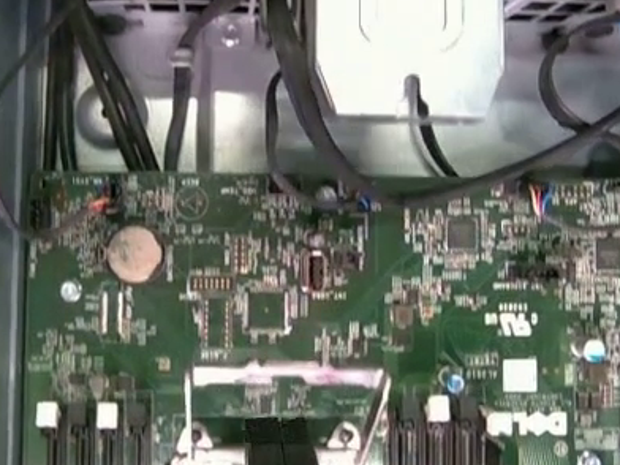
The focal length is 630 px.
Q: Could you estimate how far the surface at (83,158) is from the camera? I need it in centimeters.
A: The distance between the lens and the surface at (83,158) is 24.0 cm.
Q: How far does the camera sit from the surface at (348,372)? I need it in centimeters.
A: The surface at (348,372) sits 24.0 cm from the camera.
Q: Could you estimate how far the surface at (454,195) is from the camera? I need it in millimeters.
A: The camera is separated from the surface at (454,195) by 239 mm.
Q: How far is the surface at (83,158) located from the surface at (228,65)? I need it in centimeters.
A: The vector from the surface at (83,158) to the surface at (228,65) has a length of 6.9 cm.
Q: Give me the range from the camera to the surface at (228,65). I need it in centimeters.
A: From where the picture was taken, the surface at (228,65) is about 24.5 cm away.
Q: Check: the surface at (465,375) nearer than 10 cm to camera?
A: No
